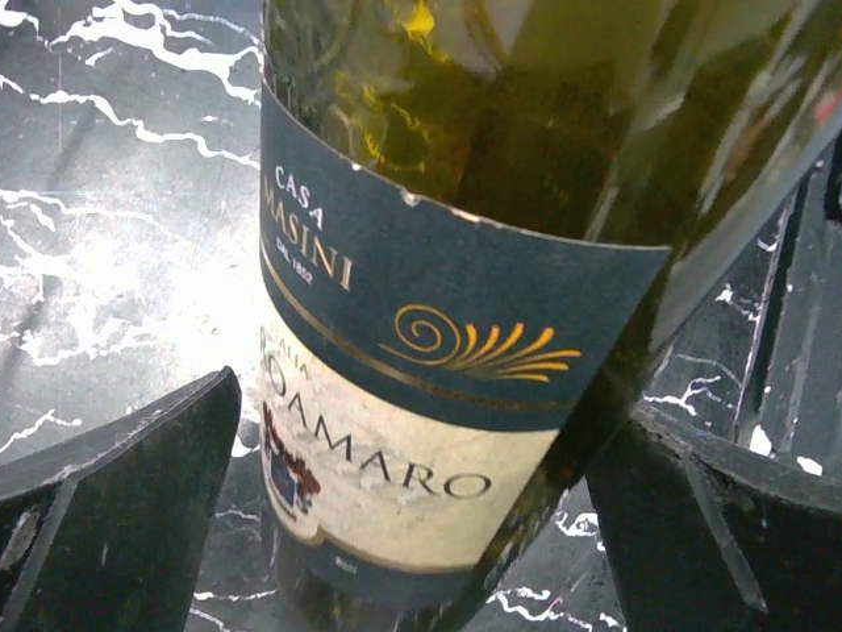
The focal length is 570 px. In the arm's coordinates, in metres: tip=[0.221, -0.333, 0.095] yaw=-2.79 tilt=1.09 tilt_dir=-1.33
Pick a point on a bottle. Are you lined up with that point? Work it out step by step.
Bottle: pixel (536, 157)
Where the gripper would land if lowered straight down: (403, 389)
Offset right in the picture ≈ -0.007 m (measured in the arm's xy plane; from this camera angle, the point appears right of the landing spot)
Offset up in the picture ≈ 0.015 m
Picture right, in the arm's axes = (cos(yaw), sin(yaw)) = (cos(-2.79), sin(-2.79)) = (-0.939, -0.344)
Picture up, in the arm's axes = (-sin(yaw), cos(yaw)) = (0.344, -0.939)
Move = offset right × picture right + offset up × picture up = -0.007 × (-0.939, -0.344) + 0.015 × (0.344, -0.939) = (0.012, -0.012) m
Target = tip + move = (0.221, -0.333) + (0.012, -0.012) = (0.233, -0.345) m
Distance to move = √(0.012² + (-0.012)²) = 0.017 m
Lined up (within 0.02 m)? 0.017 < 0.02, so yes
